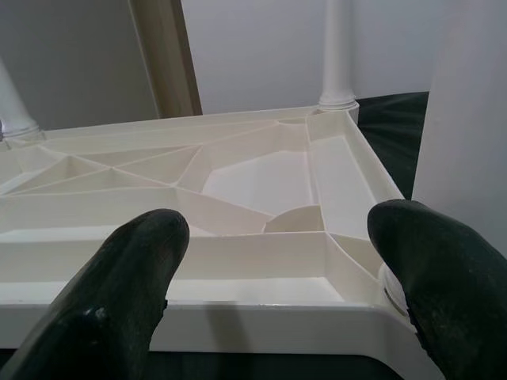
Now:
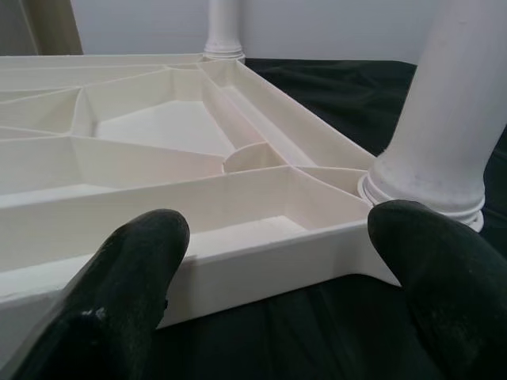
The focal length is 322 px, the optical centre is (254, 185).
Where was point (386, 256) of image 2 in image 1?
on the gripper
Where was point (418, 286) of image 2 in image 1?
on the gripper
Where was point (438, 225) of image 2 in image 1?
on the gripper
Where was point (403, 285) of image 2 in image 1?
on the gripper
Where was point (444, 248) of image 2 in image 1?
on the gripper
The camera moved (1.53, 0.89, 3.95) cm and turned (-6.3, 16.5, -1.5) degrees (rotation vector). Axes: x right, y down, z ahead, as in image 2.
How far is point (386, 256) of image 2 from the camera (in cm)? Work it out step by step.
Same point in image 1: it moves with the camera, so can't triangulate
Estimated depth: about 9.2 cm
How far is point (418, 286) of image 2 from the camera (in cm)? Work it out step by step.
Same point in image 1: it moves with the camera, so can't triangulate
Estimated depth: about 7.4 cm
